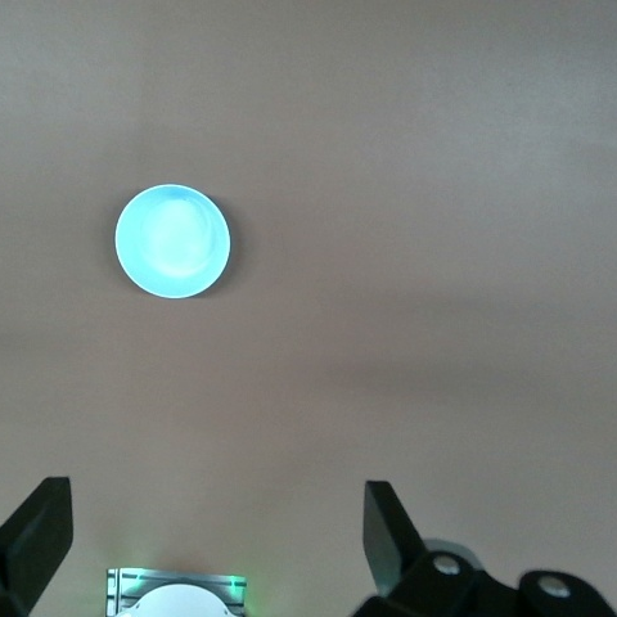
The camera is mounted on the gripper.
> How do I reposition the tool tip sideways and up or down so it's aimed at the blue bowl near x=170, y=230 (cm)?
8.1 cm to the left, 10.3 cm up
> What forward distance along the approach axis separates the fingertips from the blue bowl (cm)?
around 41.1 cm
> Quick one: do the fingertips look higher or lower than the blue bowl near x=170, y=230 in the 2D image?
lower
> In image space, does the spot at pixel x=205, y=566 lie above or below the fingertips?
below
